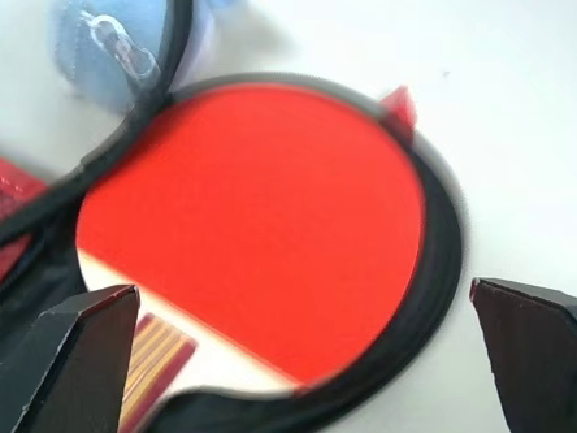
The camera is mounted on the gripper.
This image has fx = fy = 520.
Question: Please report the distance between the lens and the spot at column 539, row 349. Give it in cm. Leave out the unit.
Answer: 8.1

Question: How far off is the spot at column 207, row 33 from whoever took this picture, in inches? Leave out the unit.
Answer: 9.1

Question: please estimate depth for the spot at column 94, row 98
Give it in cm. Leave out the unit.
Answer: 23.1

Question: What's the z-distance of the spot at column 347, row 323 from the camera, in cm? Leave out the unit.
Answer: 17.8

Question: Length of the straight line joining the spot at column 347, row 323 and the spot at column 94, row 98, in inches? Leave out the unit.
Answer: 6.0

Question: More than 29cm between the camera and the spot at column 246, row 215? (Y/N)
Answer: N.

